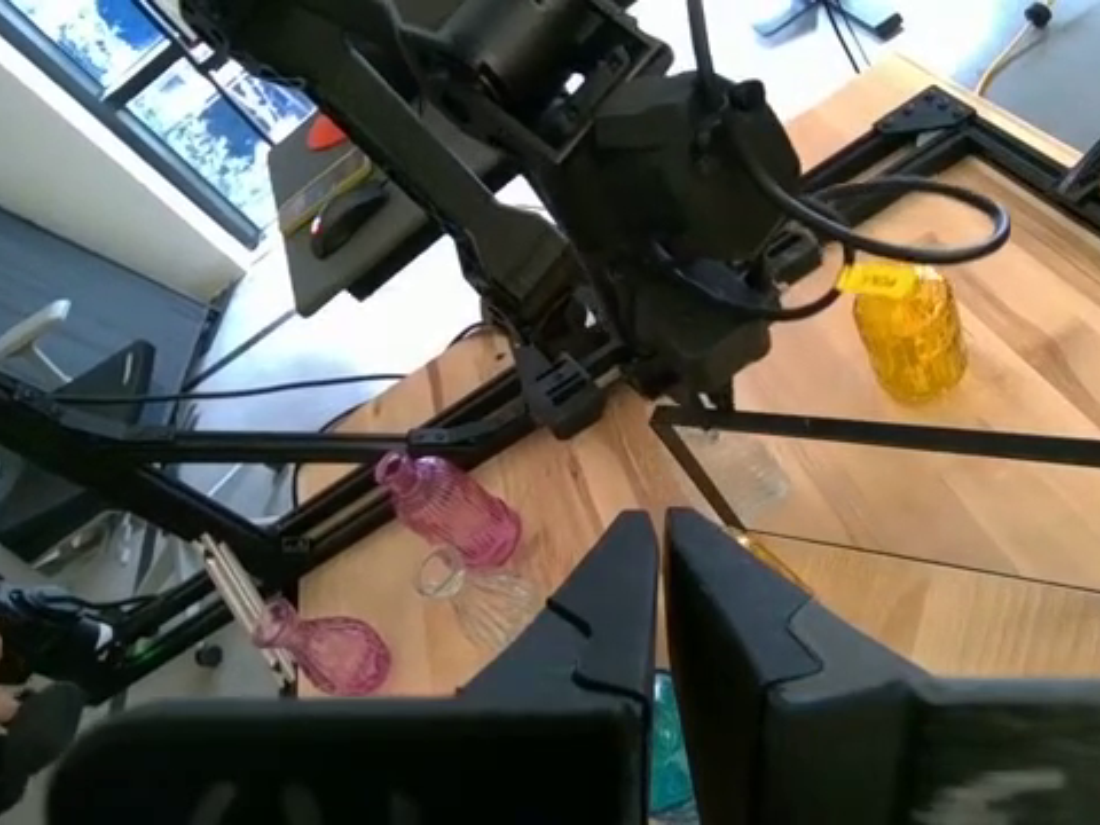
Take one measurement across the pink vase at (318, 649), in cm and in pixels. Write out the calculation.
True span ~ 11.1 cm
Edge pixels: (256, 633), (389, 668)
Span in the image = sqrt((389 - 256)**2 + (668 - 633)**2) = 138 px
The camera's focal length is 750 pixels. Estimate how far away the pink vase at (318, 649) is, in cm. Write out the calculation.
Depth = focal length * true span / span in the image = 750 * 11.1 / 138 = 60.3 cm
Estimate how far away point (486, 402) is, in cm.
71.8
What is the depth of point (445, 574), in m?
0.494
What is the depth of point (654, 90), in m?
0.301
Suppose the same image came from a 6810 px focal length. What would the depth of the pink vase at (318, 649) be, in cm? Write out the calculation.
Depth = focal length * true span / span in the image = 6810 * 11.1 / 138 = 547.8 cm
